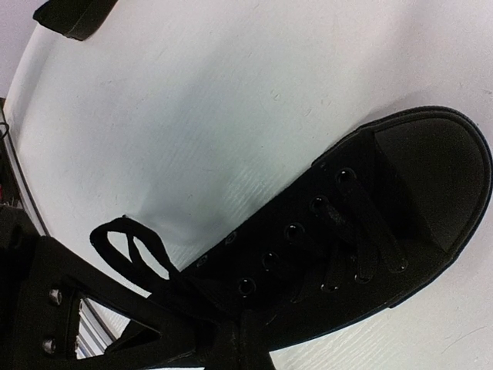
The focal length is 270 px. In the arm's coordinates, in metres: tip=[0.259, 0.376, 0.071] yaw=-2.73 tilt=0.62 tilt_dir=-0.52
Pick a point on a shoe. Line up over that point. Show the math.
Shoe: at (387, 208)
Going straight down, the gripper lands at: (263, 299)
Gap right in the picture ≈ 0.053 m
Gap up in the picture ≈ 0.041 m
Picture right, in the arm's axes = (cos(yaw), sin(yaw)) = (cos(-2.73), sin(-2.73)) = (-0.916, -0.400)
Picture up, in the arm's axes = (-sin(yaw), cos(yaw)) = (0.400, -0.916)
Move = gap right · picture right + gap up · picture up = 0.053 · (-0.916, -0.400) + 0.041 · (0.400, -0.916) = (-0.032, -0.059) m
Target = tip + move = (0.259, 0.376) + (-0.032, -0.059) = (0.227, 0.317) m
Distance to move = √((-0.032)² + (-0.059)²) = 0.067 m
Lined up already (within 0.02 m)? 0.067 ≥ 0.02, so no
